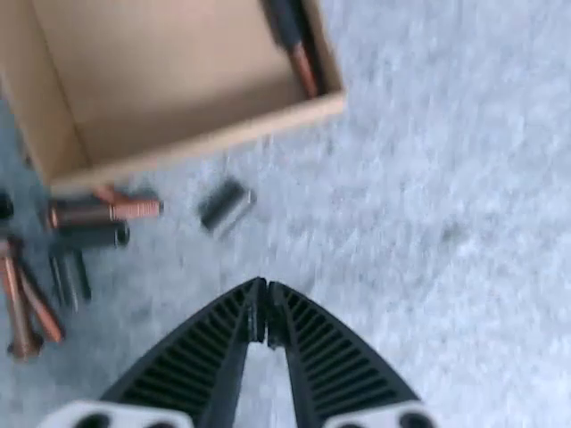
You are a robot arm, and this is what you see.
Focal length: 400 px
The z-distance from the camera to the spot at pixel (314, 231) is 25.1 centimetres.
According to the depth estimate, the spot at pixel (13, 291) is 24.3 centimetres from the camera.
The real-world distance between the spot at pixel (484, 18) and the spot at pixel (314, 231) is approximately 15.9 centimetres.
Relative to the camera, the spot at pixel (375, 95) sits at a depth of 24.0 centimetres.
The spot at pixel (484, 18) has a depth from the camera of 23.4 centimetres.
